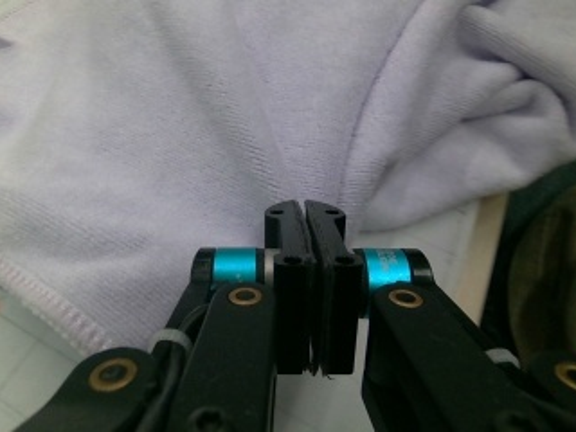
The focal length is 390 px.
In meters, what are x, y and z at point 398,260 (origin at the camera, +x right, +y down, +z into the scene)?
(0.024, 0.010, 0.088)

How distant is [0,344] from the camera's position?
127mm

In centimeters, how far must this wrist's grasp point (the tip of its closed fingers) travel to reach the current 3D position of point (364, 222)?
4.6

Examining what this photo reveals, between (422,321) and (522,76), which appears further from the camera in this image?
(522,76)

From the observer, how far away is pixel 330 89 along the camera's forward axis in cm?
16.0

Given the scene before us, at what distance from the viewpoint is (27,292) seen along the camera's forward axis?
10.7 centimetres

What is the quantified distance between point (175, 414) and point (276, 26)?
0.551ft

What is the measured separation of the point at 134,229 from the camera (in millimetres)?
123

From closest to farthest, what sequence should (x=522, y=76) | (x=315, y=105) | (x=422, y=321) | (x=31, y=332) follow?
(x=422, y=321)
(x=31, y=332)
(x=315, y=105)
(x=522, y=76)

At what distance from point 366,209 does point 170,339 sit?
3.93 inches

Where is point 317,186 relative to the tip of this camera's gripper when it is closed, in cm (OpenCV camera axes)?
(0.8, -1.8, 2.6)

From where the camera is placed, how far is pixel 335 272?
3.14 inches

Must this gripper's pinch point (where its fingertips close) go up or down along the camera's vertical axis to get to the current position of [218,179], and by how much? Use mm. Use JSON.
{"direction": "up", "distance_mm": 21}

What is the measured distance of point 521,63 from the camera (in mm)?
177

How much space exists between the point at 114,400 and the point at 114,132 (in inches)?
4.91

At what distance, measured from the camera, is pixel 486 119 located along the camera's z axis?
0.180 metres

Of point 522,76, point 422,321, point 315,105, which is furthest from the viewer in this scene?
point 522,76

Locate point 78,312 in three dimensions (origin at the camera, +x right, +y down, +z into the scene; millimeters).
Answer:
(-58, 26, 103)

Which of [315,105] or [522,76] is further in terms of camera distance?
[522,76]

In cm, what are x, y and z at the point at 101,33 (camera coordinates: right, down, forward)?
(-8.2, -8.1, 16.6)

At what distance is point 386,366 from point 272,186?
0.252 feet

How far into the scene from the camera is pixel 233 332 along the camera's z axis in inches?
2.47

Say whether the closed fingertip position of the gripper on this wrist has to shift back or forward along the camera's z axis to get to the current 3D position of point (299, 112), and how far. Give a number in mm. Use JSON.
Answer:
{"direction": "forward", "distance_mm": 44}

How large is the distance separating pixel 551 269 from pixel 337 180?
0.610 feet

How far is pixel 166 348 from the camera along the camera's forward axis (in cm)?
6.4

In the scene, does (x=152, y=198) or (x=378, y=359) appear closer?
(x=378, y=359)

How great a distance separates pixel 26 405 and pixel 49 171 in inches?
3.08
